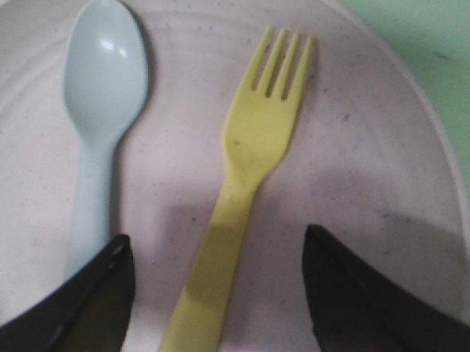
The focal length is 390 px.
With x growing to the right, is centre_x minus the pale blue spoon located at [104, 86]'s x greater than zero?
Options: yes | no
Answer: yes
If the wrist camera rolled 180 degrees about its lens axis, on which side of the pale blue spoon located at [104, 86] would the fork located at [263, 111] appear, left or right?
Options: right | left
Answer: left
